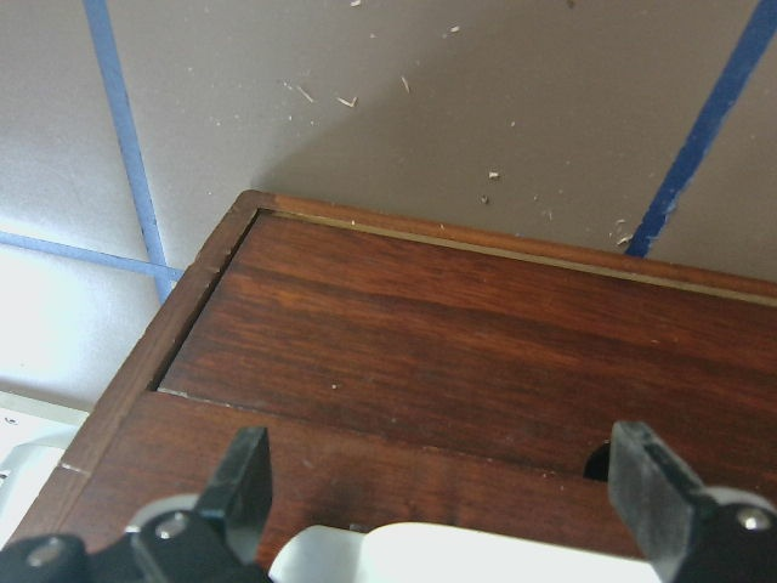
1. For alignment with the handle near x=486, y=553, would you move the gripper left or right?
Right.
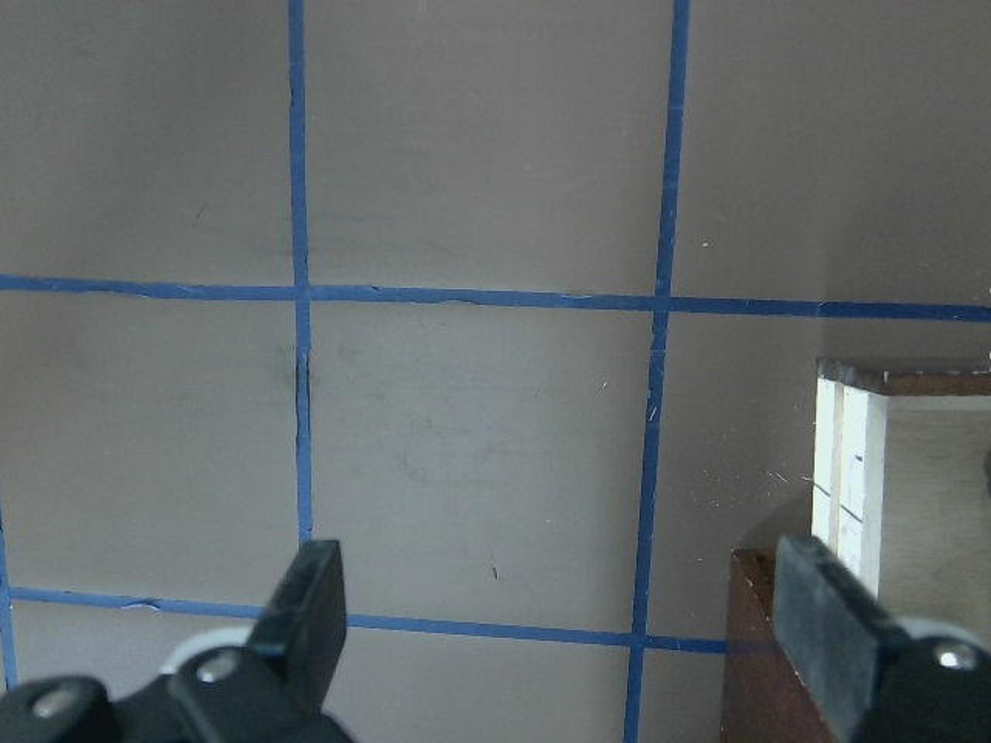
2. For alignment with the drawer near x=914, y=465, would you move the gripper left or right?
Right.
